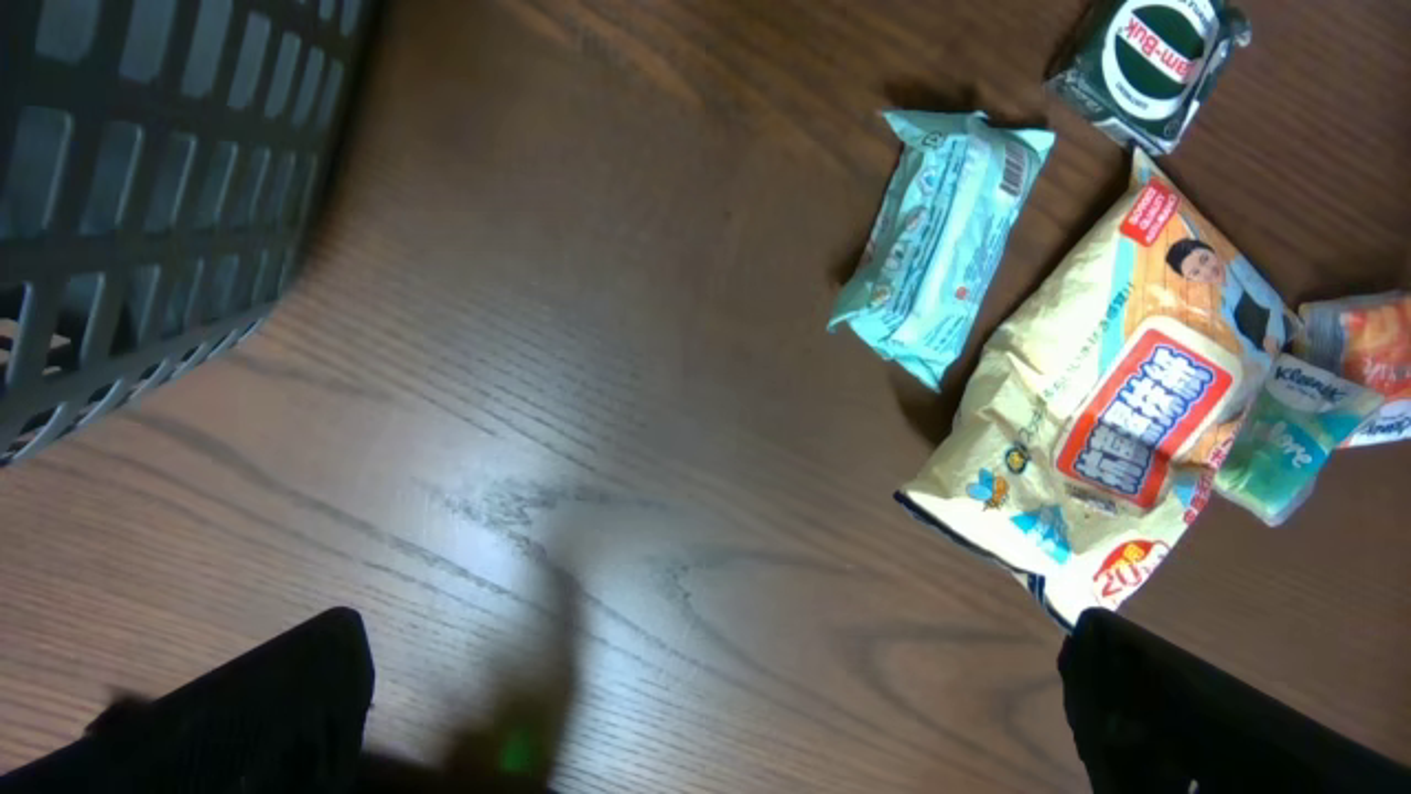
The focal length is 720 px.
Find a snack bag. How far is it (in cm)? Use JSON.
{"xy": [1065, 477], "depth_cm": 32.1}
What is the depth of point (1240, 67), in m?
0.336
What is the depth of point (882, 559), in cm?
38.0
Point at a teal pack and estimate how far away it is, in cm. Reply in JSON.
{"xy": [966, 173], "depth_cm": 29.9}
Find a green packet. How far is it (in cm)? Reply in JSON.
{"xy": [1143, 58], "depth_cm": 30.9}
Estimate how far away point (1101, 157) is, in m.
0.341
